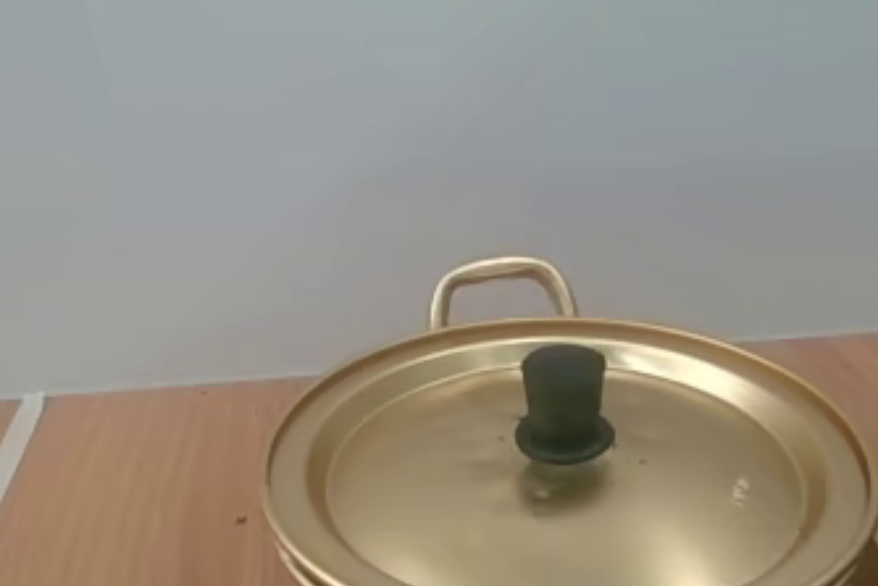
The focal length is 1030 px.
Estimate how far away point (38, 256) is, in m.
0.458
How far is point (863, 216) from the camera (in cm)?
48.9
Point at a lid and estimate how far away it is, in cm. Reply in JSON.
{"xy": [661, 476], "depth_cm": 27.9}
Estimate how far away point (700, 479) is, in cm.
27.9
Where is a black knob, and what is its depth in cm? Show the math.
Pixel: (561, 432)
Endpoints: (565, 345), (565, 463)
Apparent size = 463 − 345 = 118 px
Real size ≈ 3.2 cm
Depth = focal length × real size ÷ apparent size = 1030 × 3.2 ÷ 118 = 27.9 cm
